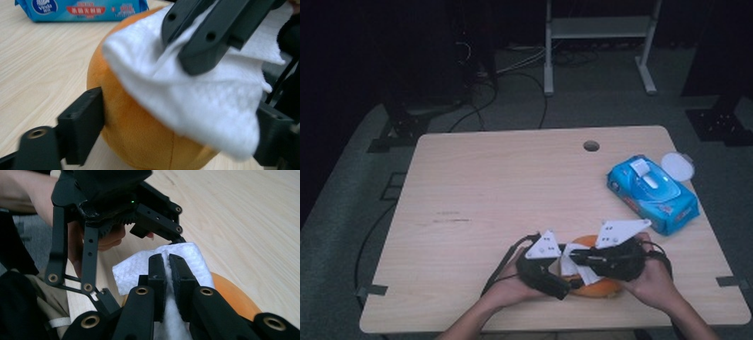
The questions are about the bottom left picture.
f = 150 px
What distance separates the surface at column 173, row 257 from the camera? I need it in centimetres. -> 10.4cm
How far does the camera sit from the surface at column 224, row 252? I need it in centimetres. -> 24.4cm
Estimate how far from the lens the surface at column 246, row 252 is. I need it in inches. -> 9.6in
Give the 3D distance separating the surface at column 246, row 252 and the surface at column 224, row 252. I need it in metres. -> 0.036m
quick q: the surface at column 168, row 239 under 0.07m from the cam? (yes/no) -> no
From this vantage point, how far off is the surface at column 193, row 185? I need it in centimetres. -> 35.1cm
